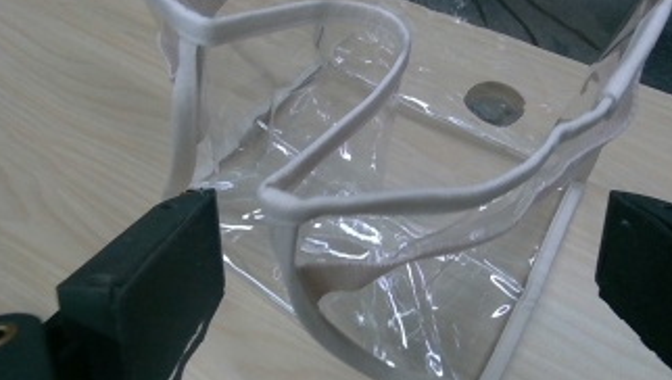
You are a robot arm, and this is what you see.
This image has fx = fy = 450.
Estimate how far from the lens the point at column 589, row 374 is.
~26.0 cm
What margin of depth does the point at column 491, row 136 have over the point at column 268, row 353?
~7.1 cm
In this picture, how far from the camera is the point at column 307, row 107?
~38.6 cm
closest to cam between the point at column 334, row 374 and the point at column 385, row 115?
the point at column 334, row 374
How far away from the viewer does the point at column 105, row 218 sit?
~34.4 cm
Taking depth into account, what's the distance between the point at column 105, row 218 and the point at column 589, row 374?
~34.2 cm
